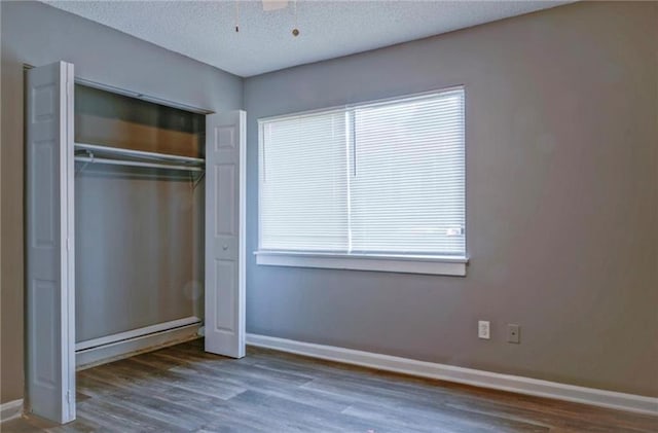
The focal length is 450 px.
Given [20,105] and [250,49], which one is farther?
[250,49]

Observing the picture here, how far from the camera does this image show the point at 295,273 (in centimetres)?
402

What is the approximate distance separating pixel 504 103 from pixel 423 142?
62 centimetres

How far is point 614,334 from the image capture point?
277 centimetres

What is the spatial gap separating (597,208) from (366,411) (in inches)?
75.3

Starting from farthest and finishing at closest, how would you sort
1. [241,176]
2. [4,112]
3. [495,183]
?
[241,176] → [495,183] → [4,112]

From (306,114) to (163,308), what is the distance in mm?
2257

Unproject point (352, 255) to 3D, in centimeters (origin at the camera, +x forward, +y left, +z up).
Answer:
(370, -19, -32)

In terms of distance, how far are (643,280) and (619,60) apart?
134 centimetres

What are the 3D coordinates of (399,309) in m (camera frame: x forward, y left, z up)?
(3.49, -0.55, -0.72)

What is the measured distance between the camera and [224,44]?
11.6 ft

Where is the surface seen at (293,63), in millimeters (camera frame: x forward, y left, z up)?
(3957, 313, 1351)

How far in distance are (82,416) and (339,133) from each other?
2704 mm

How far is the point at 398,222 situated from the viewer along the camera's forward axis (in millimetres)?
3520

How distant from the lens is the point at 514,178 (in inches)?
121

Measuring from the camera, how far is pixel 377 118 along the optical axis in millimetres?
3619

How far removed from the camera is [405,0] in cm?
281

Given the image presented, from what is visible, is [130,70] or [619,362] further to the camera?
[130,70]

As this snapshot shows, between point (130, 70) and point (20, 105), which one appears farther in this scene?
point (130, 70)

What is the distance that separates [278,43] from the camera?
3.50 meters

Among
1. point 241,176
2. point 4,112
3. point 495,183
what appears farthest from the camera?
point 241,176

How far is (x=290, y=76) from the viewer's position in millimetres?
4082

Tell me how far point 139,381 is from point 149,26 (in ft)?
8.38
